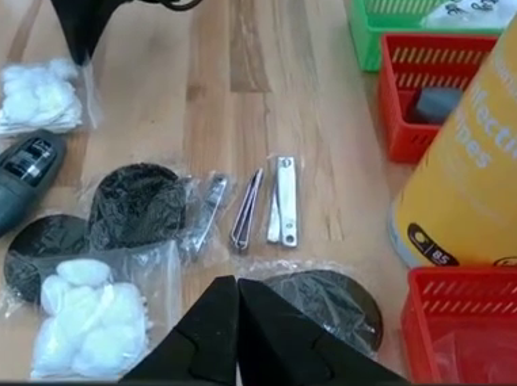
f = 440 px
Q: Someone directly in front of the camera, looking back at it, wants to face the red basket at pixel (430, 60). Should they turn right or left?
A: left
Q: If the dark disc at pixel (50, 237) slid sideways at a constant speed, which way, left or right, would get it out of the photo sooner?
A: left
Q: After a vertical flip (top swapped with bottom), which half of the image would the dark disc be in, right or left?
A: left
